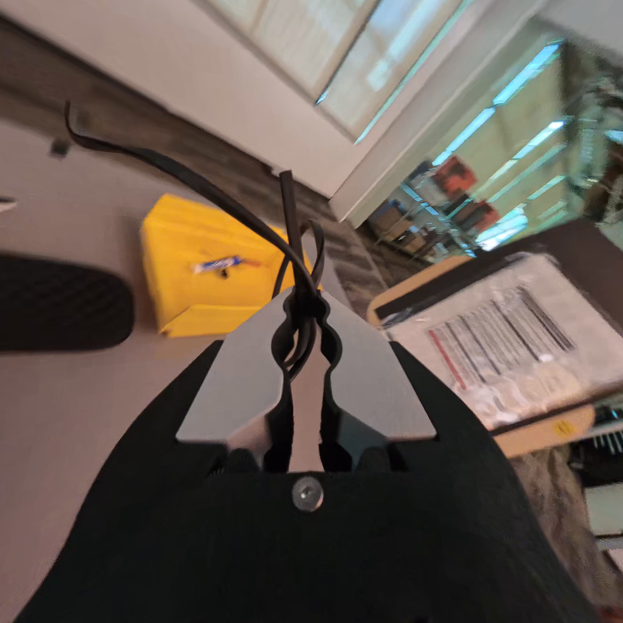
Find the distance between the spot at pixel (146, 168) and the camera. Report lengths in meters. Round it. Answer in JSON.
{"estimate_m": 1.68}
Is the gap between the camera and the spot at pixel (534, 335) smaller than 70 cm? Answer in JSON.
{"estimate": true}
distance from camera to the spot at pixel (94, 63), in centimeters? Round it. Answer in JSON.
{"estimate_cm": 186}
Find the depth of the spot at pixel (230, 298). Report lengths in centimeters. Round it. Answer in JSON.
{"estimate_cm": 51}
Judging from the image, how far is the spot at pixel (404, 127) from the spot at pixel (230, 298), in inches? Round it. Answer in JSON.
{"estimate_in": 134}
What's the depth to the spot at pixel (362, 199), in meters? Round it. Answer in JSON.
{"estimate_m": 3.59}
